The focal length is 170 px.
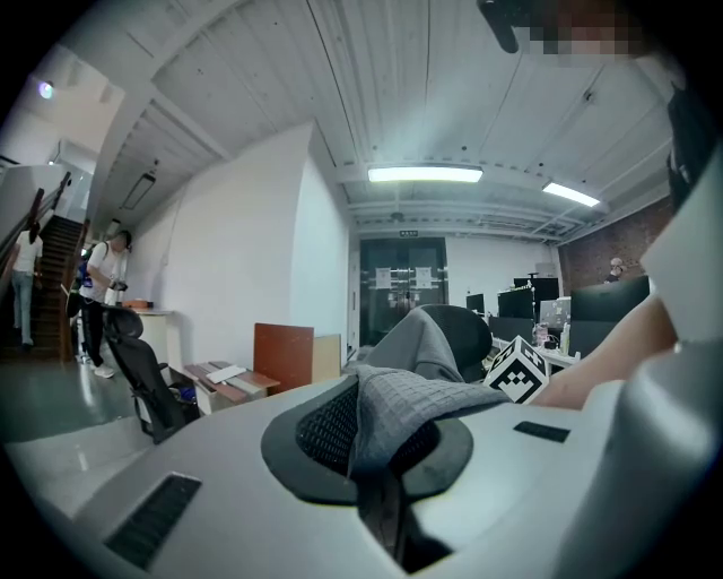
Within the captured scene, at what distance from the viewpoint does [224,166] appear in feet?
4.522

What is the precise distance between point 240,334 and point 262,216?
909 mm

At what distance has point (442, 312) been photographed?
37.9cm

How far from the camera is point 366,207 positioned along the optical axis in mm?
2645

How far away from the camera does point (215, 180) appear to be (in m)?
1.378

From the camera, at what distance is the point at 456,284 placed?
3.302 meters

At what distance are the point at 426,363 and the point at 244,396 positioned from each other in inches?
32.67

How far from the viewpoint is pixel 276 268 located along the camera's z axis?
3.564 ft

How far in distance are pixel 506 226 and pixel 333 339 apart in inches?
159.18

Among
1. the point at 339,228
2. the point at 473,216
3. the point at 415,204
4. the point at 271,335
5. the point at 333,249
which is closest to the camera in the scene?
the point at 271,335

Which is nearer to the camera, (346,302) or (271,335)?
(271,335)

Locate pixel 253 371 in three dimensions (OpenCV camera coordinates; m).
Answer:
(-0.743, 0.559, 1.017)

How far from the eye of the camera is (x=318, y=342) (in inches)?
42.77

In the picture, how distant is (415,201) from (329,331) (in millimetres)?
2230

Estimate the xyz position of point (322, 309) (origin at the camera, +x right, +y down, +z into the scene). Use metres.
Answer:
(-0.356, 0.170, 1.586)

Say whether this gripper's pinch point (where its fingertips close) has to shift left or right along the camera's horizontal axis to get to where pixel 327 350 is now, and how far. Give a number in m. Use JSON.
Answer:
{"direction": "left", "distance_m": 0.259}

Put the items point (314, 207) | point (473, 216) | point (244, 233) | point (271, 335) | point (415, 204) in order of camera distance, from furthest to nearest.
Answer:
point (473, 216) → point (415, 204) → point (314, 207) → point (244, 233) → point (271, 335)

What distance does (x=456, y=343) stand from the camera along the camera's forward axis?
37.3cm

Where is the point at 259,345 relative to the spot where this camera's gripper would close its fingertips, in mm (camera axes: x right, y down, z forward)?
(-693, 314, 925)

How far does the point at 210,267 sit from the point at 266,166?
1.031 meters

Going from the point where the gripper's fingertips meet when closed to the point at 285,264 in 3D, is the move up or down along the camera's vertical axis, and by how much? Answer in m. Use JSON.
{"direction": "up", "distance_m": 0.235}

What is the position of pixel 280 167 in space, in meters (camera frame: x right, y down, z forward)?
(-0.679, -1.057, 1.198)

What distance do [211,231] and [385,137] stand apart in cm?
200.6

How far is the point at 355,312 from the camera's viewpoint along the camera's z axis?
347.6 cm

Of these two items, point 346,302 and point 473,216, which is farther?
point 473,216

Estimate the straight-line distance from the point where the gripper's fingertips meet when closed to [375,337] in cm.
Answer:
360.1

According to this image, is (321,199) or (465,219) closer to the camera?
(321,199)
